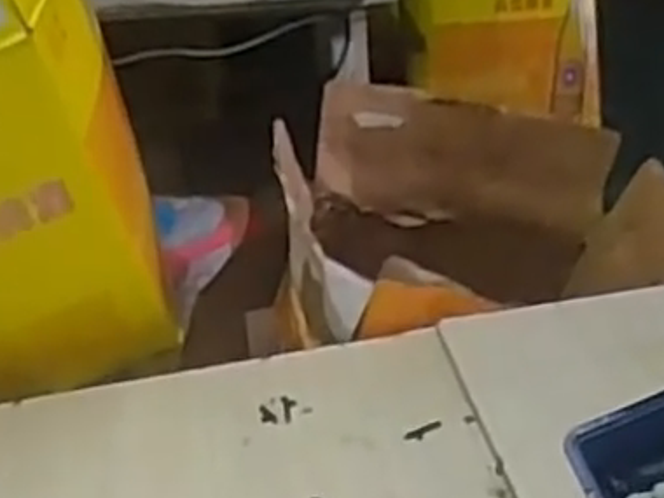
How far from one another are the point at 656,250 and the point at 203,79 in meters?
1.432

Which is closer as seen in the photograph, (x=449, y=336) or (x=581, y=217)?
(x=449, y=336)

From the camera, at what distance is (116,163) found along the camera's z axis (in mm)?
827

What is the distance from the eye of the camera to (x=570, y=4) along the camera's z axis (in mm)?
1734

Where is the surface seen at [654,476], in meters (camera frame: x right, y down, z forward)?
(0.172, 0.121, 0.592)

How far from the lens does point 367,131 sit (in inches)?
39.91

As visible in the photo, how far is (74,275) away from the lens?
81.8 centimetres

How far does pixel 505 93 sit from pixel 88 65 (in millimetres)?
1059

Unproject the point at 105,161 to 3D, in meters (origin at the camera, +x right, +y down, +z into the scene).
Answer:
(-0.157, -0.060, 0.807)

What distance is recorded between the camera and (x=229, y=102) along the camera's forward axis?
7.540 feet

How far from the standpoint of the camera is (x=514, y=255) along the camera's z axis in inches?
43.62

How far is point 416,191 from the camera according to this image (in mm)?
1053

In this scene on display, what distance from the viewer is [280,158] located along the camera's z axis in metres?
0.939

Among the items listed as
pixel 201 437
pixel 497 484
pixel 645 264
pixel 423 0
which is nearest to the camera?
pixel 497 484

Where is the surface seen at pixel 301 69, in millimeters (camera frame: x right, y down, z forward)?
(-59, -353, 2277)

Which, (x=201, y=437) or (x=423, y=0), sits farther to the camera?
(x=423, y=0)

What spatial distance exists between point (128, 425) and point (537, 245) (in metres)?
0.486

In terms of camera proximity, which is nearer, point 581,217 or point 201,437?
point 201,437

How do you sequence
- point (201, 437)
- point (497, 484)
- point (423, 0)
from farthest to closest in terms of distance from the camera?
point (423, 0), point (201, 437), point (497, 484)

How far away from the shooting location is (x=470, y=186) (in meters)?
1.061

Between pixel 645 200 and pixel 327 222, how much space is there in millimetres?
287

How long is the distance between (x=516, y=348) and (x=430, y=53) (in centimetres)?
102.6

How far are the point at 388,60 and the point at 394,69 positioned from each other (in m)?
0.018
